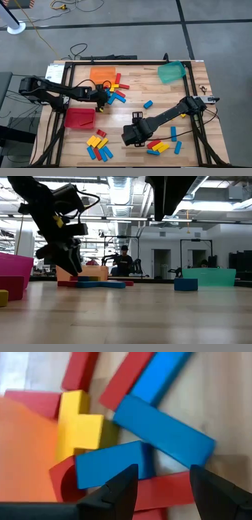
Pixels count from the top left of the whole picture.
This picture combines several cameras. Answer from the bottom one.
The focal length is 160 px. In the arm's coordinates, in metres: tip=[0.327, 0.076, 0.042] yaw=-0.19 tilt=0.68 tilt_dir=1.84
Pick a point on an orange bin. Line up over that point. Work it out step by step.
Orange bin: at (19, 452)
Spot straight below the gripper: (172, 473)
Error right in the image ≈ -0.118 m
Error up in the image ≈ 0.018 m
Image right, in the arm's axes = (cos(yaw), sin(yaw)) = (cos(-0.19), sin(-0.19)) = (0.982, -0.189)
Image up, in the arm's axes = (-sin(yaw), cos(yaw)) = (0.189, 0.982)
Move = error right × image right + error up × image up = -0.118 × (0.982, -0.189) + 0.018 × (0.189, 0.982) = (-0.112, 0.040) m
Target = tip + move = (0.327, 0.076) + (-0.112, 0.040) = (0.215, 0.116) m
Distance to move = √((-0.112)² + 0.040²) = 0.119 m
Lined up to begin with (within 0.02 m)? 0.119 ≥ 0.02, so no
